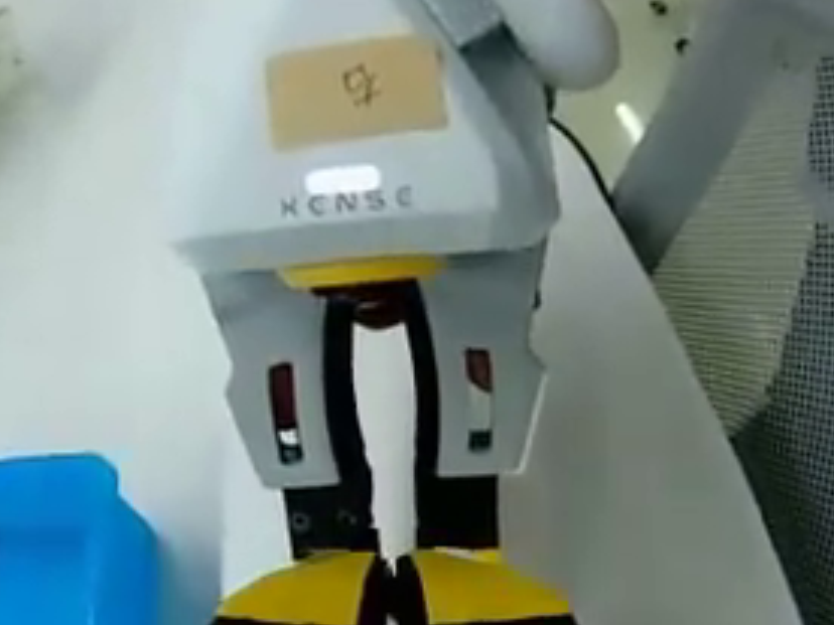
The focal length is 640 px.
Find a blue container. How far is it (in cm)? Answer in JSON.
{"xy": [7, 602], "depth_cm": 21.0}
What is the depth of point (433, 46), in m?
0.089
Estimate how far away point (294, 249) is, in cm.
9.2
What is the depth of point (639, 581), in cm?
19.8
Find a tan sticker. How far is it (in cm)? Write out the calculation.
Pixel: (379, 83)
Edge pixels: (270, 102), (440, 78)
Apparent size = √((440 − 270)² + (102 − 78)²) = 172 px
Actual size ≈ 2.5 cm
Distance from the camera = focal length × actual size ÷ apparent size = 640 × 2.5 ÷ 172 = 9.3 cm
